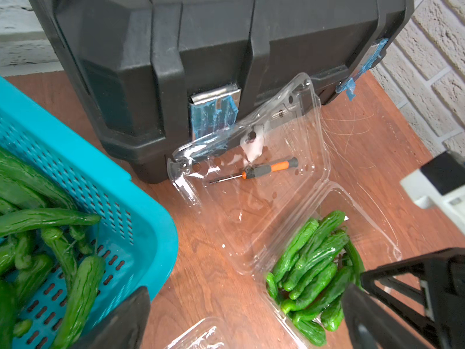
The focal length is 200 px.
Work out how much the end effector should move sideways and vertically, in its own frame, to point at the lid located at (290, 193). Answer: Right: 6.1 cm and down: 6.7 cm.
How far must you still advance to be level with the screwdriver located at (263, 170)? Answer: 20.5 cm.
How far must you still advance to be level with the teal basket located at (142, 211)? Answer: 4.9 cm.
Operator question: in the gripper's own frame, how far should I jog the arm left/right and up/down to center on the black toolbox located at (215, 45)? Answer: Left: 2.1 cm and up: 10.2 cm.
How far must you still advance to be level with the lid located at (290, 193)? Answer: 19.1 cm.
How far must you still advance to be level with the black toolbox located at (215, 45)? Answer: 8.2 cm.
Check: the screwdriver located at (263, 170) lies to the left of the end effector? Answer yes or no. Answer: No.
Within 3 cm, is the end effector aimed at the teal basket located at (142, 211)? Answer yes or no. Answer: No.
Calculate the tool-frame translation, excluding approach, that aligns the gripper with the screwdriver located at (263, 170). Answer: Right: 2.1 cm and down: 3.7 cm.
